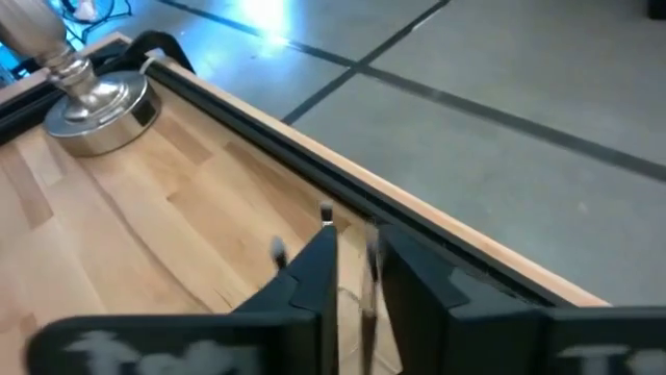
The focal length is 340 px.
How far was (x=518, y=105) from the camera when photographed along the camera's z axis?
149.3 cm

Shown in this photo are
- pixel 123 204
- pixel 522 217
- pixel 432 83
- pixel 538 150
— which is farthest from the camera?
pixel 432 83

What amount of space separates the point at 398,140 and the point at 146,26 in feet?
8.435

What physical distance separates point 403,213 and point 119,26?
3.576 m

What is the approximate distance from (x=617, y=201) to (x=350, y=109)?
43.98 inches

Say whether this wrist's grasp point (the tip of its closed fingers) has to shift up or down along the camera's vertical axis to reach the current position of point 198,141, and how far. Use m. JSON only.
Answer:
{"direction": "up", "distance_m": 0.066}

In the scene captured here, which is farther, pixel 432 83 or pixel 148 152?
pixel 432 83

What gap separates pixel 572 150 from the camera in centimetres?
129.5

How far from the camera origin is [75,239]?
1.021ft

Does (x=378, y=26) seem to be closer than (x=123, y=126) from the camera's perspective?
No

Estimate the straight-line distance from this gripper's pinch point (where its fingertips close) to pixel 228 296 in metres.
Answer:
0.175

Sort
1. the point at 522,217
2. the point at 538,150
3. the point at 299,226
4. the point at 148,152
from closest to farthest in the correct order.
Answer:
the point at 299,226, the point at 148,152, the point at 522,217, the point at 538,150

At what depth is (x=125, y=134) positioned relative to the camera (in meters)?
0.387

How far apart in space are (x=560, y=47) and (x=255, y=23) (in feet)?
6.468

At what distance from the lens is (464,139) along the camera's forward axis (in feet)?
4.689

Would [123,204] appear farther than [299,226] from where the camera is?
Yes

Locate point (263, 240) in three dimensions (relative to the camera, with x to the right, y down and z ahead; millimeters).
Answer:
(-54, 45, 274)

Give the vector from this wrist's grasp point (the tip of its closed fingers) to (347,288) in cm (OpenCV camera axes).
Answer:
(0.1, 5.4, 12.6)

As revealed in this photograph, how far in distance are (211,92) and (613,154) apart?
4.823 feet

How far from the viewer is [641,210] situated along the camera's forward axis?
1.100m

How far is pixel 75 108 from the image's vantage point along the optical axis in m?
0.385

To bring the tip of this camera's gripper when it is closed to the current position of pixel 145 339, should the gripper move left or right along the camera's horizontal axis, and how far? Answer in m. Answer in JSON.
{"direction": "left", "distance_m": 0.029}

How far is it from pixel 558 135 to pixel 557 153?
0.329 ft

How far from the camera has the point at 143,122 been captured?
1.306 ft

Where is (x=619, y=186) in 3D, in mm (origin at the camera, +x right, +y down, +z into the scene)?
(1008, 10, 1165)

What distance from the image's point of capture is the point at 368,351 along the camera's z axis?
20.4 cm

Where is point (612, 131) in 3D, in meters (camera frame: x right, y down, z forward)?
(1.110, -0.206, 1.316)
